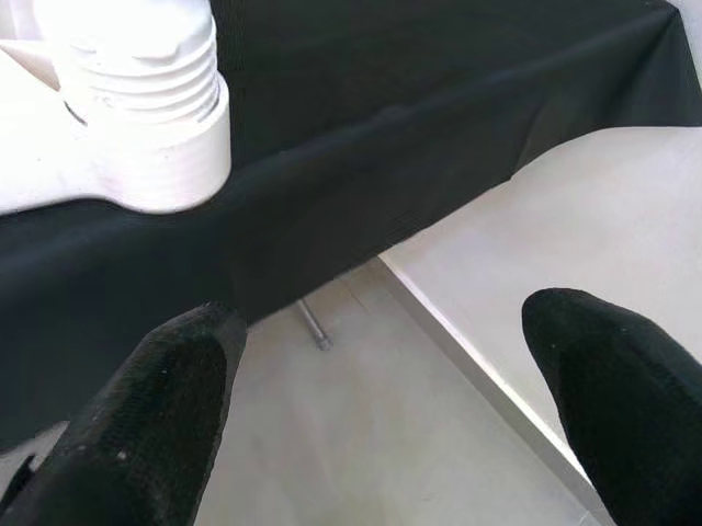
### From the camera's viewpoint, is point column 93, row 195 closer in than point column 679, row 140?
Yes.

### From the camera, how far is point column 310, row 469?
Approximately 31.3 inches.

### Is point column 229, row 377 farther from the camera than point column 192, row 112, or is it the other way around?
Point column 192, row 112.

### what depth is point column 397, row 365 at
Approximately 35.3 inches.

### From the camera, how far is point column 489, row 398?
Approximately 33.7 inches.

